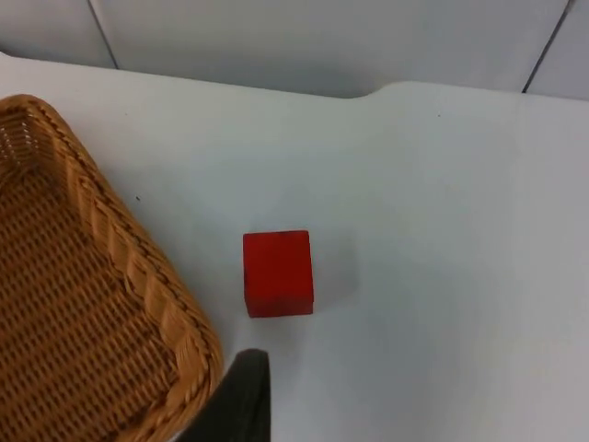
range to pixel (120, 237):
394 millimetres
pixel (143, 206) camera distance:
468 millimetres
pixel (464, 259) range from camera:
440 millimetres
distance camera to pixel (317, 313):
424 millimetres
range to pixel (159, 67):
563 millimetres
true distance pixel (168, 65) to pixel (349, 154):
210 millimetres
